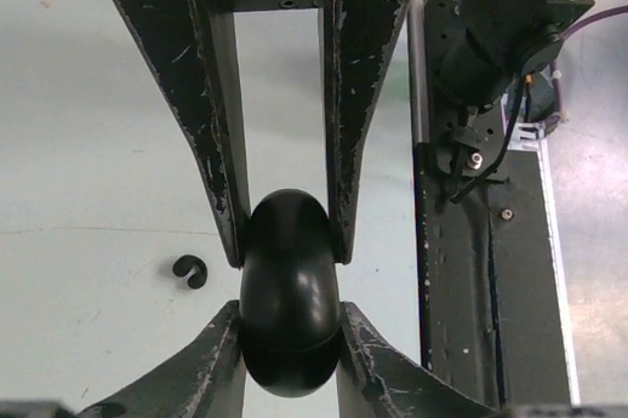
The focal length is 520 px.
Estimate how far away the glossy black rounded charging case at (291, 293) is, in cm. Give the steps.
Physical span ≈ 2.3 cm
Edge pixels: (240, 293), (337, 293)
Apparent span = 337 − 240 = 97 px
Depth = focal length × physical span / apparent span = 520 × 2.3 / 97 = 12.3 cm
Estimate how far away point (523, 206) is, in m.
0.463
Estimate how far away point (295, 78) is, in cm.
46.8
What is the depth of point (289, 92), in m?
0.462
